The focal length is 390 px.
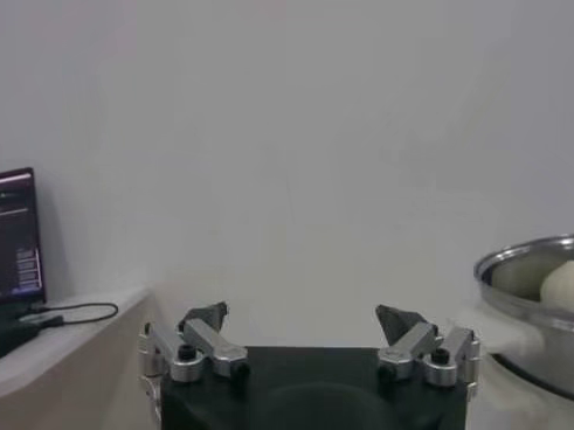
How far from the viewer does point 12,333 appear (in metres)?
0.478

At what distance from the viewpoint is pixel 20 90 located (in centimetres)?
71.4

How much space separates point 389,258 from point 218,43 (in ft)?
1.622

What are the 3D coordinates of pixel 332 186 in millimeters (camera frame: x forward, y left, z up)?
(693, -82, 51)

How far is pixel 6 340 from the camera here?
0.467 meters

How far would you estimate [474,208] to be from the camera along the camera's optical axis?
676 mm

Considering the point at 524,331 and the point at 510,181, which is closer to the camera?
the point at 524,331

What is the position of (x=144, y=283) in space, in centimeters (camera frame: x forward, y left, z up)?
(73.0, 27.1, -13.0)

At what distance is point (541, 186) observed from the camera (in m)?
0.655

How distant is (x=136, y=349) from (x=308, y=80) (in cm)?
60.5

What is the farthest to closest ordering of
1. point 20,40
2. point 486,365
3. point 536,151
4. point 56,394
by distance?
point 56,394 > point 20,40 > point 536,151 > point 486,365

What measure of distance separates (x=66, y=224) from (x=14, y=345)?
0.302m

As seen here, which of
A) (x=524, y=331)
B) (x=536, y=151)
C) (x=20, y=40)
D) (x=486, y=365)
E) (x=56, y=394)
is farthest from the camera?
(x=56, y=394)

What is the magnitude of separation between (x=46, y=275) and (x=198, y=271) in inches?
11.75

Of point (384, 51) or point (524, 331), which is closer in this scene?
point (524, 331)

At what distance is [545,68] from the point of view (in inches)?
25.31

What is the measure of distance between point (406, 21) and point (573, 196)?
16.29 inches

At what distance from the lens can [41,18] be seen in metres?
0.702

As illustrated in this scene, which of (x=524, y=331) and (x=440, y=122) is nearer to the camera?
(x=524, y=331)

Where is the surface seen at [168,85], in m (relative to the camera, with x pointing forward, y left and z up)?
(0.698, 0.214, 0.234)

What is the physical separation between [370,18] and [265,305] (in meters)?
0.545

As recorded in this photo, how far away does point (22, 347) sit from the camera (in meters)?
0.480

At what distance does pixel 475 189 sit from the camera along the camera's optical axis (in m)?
0.672
